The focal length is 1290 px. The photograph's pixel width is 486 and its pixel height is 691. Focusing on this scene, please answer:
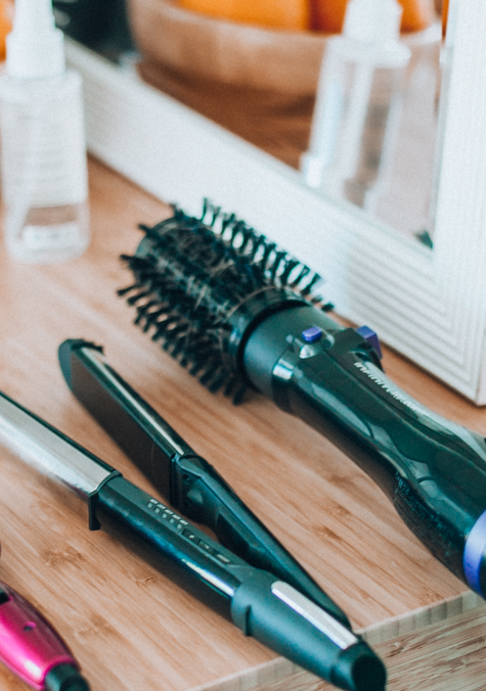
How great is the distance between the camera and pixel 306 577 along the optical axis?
1.63 ft

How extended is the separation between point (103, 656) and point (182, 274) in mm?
228

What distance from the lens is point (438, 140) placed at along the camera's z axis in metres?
0.64

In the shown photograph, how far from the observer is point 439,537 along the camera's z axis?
51cm

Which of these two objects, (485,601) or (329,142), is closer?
(485,601)

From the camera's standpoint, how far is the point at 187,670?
1.56 feet

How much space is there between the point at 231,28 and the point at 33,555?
0.38m

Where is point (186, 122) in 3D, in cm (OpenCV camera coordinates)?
(-4, -14, 82)

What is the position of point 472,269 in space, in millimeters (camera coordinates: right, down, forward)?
(110, -36, 632)

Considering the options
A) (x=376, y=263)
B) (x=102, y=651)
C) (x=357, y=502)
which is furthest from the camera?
(x=376, y=263)

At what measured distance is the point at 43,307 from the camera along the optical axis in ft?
2.40

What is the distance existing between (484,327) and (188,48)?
30 cm

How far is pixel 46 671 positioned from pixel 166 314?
0.85 ft

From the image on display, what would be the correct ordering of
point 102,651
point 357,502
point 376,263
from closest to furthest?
point 102,651 → point 357,502 → point 376,263

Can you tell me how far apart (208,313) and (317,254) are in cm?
12

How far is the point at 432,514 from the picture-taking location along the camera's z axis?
1.67ft

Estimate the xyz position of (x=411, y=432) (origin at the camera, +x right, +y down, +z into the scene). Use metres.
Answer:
(0.07, 0.04, 0.53)

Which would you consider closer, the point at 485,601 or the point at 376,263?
the point at 485,601

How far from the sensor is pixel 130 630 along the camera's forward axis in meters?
0.49

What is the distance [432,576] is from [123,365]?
222 mm

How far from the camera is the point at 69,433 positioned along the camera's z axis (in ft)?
2.03

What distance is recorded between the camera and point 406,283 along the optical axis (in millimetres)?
672

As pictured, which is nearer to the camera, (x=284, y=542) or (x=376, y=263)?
(x=284, y=542)
